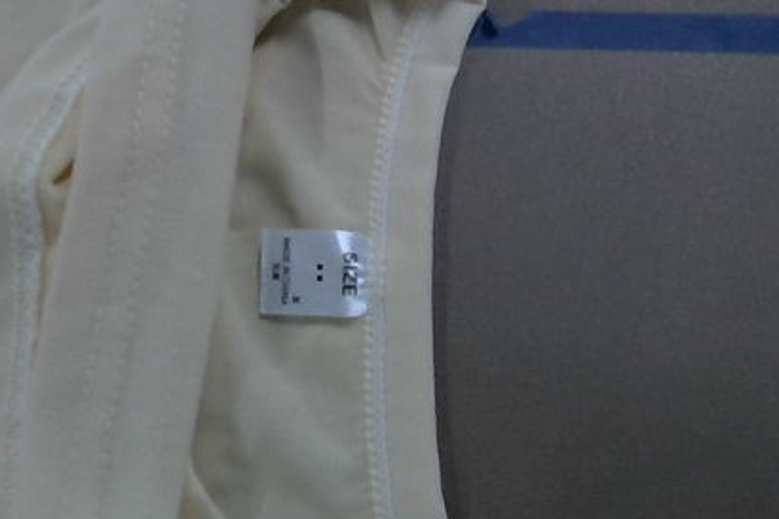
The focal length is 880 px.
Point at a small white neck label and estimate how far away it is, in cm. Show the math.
Location: (312, 269)
Edges: (261, 272), (365, 272)
Span in pixels = 365 - 261 = 104 px
True span ≈ 2.4 cm
Depth = focal length · true span / span in pixels = 880 · 2.4 / 104 = 20.3 cm
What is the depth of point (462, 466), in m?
0.199
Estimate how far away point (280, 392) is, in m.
0.198
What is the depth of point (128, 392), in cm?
19.3
